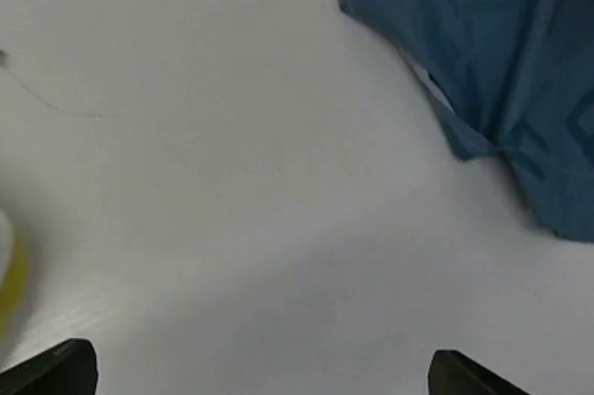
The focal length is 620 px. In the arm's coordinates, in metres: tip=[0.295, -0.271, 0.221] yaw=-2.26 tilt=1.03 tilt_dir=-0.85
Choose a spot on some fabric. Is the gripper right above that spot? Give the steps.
Fabric: at (522, 8)
Going straight down, the gripper lands at: (183, 363)
Gap right in the image ≈ 0.195 m
Gap up in the image ≈ 0.215 m
Image right, in the arm's axes = (cos(yaw), sin(yaw)) = (cos(-2.26), sin(-2.26)) = (-0.636, -0.772)
Image up, in the arm's axes = (-sin(yaw), cos(yaw)) = (0.772, -0.636)
Move = gap right * image right + gap up * image up = 0.195 * (-0.636, -0.772) + 0.215 * (0.772, -0.636) = (0.042, -0.287) m
Target = tip + move = (0.295, -0.271) + (0.042, -0.287) = (0.337, -0.558) m
Distance to move = sqrt(0.042^2 + (-0.287)^2) = 0.290 m
Lined up (within 0.02 m)? 0.290 >= 0.02, so no
